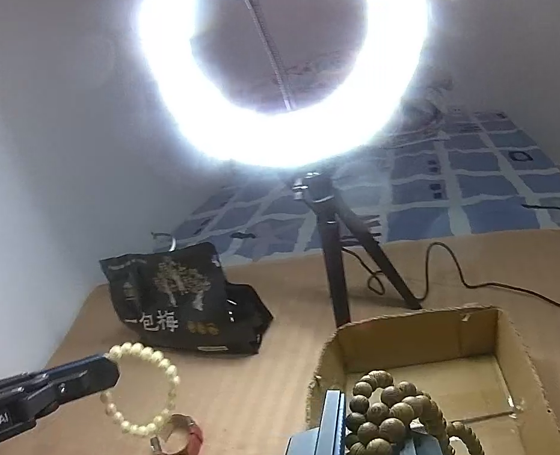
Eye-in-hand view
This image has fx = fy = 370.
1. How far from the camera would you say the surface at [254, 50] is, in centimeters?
It's 134.9 cm away.
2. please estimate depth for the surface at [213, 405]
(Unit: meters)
Depth: 0.380 m.
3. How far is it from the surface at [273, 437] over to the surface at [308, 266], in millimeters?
That's roughly 301 mm.
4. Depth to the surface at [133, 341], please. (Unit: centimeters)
The depth is 56.0 cm.
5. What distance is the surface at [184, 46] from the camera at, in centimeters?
That's 33.8 cm.
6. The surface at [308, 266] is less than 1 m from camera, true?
Yes
